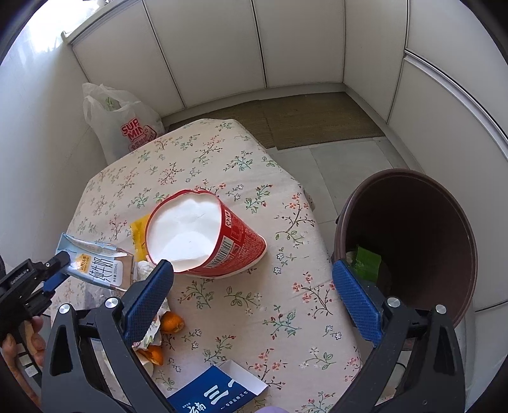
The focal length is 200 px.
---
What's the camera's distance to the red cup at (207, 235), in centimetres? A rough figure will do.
17 centimetres
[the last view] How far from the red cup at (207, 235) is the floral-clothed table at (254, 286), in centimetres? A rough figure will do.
9 centimetres
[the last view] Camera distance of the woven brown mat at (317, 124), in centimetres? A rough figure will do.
74 centimetres
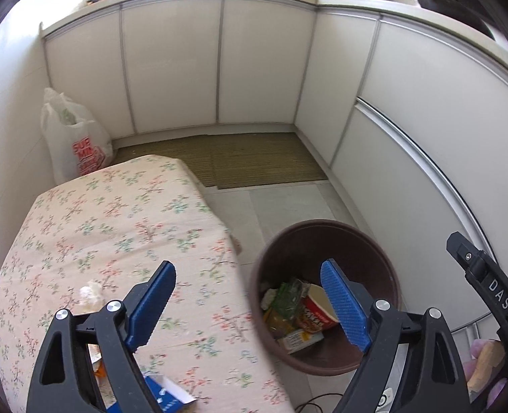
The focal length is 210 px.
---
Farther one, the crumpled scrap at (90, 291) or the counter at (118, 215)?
the counter
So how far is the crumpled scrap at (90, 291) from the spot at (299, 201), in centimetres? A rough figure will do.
71 centimetres
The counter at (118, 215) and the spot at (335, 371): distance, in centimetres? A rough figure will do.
45 centimetres
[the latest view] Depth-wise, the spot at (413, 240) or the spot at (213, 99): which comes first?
the spot at (413, 240)
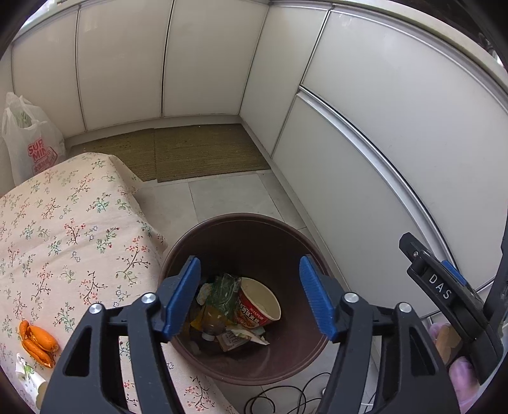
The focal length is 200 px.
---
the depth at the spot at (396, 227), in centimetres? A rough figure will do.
34 centimetres
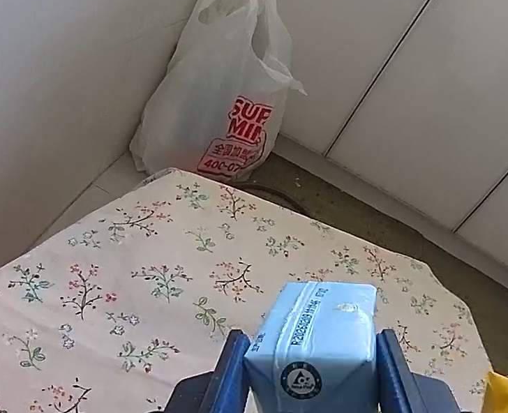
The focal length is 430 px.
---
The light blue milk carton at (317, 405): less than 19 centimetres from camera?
yes
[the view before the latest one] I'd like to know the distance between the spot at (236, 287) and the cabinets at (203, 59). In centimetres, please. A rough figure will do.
86 centimetres
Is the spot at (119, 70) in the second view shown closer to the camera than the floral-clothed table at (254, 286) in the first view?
no
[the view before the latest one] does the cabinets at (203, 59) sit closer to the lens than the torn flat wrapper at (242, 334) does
no
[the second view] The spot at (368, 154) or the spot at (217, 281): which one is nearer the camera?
the spot at (217, 281)
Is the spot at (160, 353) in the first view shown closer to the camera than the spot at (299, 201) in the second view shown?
yes
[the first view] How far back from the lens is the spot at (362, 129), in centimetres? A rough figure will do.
69 centimetres
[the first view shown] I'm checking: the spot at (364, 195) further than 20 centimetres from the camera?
yes
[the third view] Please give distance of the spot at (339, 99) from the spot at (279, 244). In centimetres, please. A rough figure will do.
40 centimetres
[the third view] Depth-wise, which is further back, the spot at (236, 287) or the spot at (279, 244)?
the spot at (236, 287)
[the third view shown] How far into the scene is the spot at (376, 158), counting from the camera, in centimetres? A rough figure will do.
36 centimetres
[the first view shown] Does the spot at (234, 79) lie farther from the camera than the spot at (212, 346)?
yes
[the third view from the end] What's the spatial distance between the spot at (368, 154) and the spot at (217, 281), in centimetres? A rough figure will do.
57 centimetres
